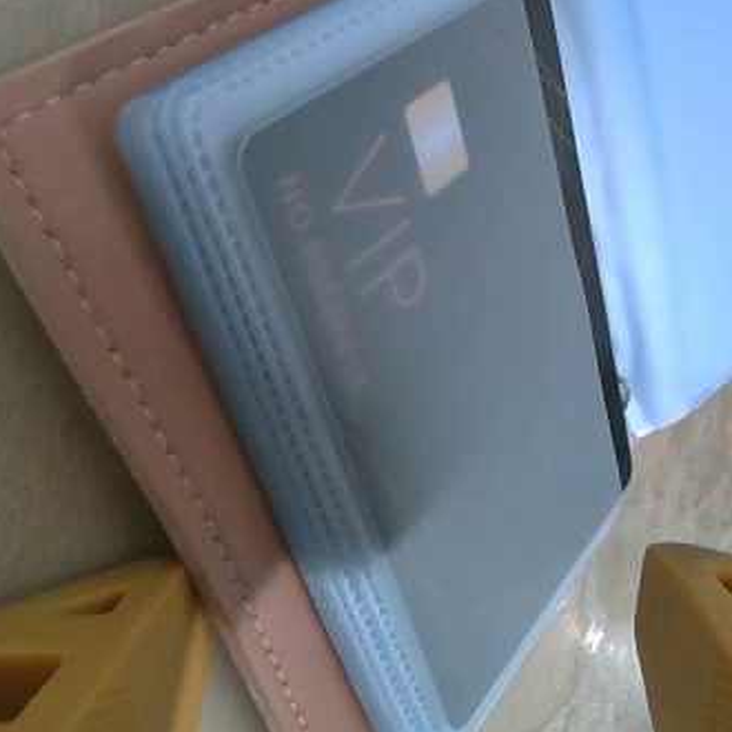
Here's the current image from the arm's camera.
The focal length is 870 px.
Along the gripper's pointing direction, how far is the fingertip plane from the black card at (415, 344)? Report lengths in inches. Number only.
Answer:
0.7
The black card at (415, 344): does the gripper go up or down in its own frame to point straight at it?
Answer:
up
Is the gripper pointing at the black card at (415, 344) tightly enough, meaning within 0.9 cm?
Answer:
no
